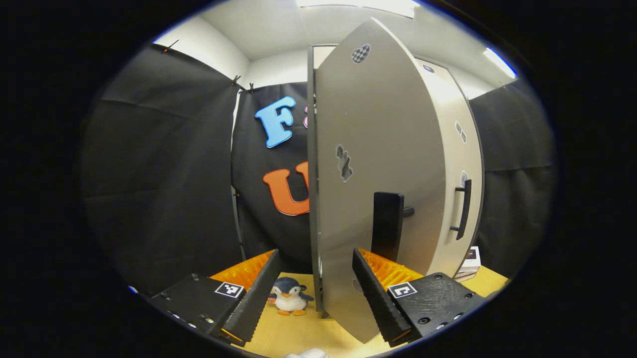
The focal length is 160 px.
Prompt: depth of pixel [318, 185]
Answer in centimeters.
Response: The depth is 32.0cm.

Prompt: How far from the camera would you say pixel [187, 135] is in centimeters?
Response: It's 57.5cm away.

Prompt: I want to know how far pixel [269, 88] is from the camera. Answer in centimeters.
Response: Roughly 95.4cm.

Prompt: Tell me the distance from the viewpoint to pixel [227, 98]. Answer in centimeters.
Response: I'd say 80.0cm.

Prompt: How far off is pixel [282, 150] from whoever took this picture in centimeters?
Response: I'd estimate 94.3cm.

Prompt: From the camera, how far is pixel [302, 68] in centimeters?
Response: It's about 106.7cm away.

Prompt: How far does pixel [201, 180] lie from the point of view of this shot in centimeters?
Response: Approximately 68.4cm.

